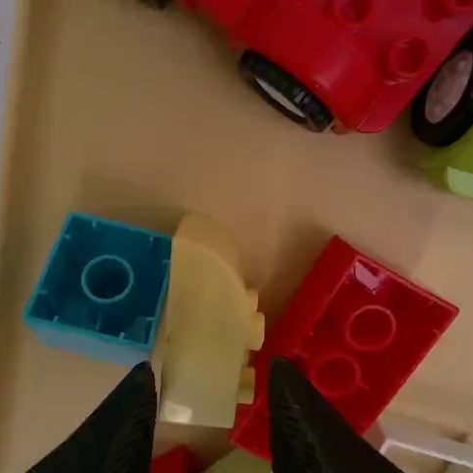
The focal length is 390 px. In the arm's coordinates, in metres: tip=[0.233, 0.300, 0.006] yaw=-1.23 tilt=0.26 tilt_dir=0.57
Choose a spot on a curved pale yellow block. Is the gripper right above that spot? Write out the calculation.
Curved pale yellow block: pixel (205, 320)
Spot straight below the gripper: (213, 379)
Offset right in the picture: about -0.002 m
Offset up in the picture: about 0.016 m
Picture right, in the arm's axes = (cos(yaw), sin(yaw)) = (cos(-1.23), sin(-1.23)) = (0.334, -0.942)
Picture up, in the arm's axes = (-sin(yaw), cos(yaw)) = (0.942, 0.334)
Move = offset right * picture right + offset up * picture up = -0.002 * (0.334, -0.942) + 0.016 * (0.942, 0.334) = (0.014, 0.007) m
Goal = tip + move = (0.233, 0.300) + (0.014, 0.007) = (0.247, 0.307) m
Distance to move = sqrt(0.014^2 + 0.007^2) = 0.016 m
Lined up (within 0.02 m)? 0.016 < 0.02, so yes
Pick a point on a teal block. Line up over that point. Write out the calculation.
Teal block: pixel (106, 280)
Spot straight below the gripper: (213, 379)
Offset right in the picture: about -0.031 m
Offset up in the picture: about 0.021 m
Picture right, in the arm's axes = (cos(yaw), sin(yaw)) = (cos(-1.23), sin(-1.23)) = (0.334, -0.942)
Picture up, in the arm's axes = (-sin(yaw), cos(yaw)) = (0.942, 0.334)
Move = offset right * picture right + offset up * picture up = -0.031 * (0.334, -0.942) + 0.021 * (0.942, 0.334) = (0.009, 0.036) m
Goal = tip + move = (0.233, 0.300) + (0.009, 0.036) = (0.242, 0.336) m
Distance to move = sqrt(0.009^2 + 0.036^2) = 0.037 m
Lined up before the move (within 0.02 m)? 0.037 >= 0.02, so no
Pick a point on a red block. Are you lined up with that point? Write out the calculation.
Red block: pixel (361, 335)
Spot straight below the gripper: (213, 379)
Offset right in the picture: about 0.039 m
Offset up in the picture: about 0.006 m
Picture right, in the arm's axes = (cos(yaw), sin(yaw)) = (cos(-1.23), sin(-1.23)) = (0.334, -0.942)
Picture up, in the arm's axes = (-sin(yaw), cos(yaw)) = (0.942, 0.334)
Move = offset right * picture right + offset up * picture up = 0.039 * (0.334, -0.942) + 0.006 * (0.942, 0.334) = (0.019, -0.035) m
Goal = tip + move = (0.233, 0.300) + (0.019, -0.035) = (0.252, 0.265) m
Distance to move = sqrt(0.019^2 + (-0.035)^2) = 0.040 m
Lined up (within 0.02 m)? 0.040 >= 0.02, so no
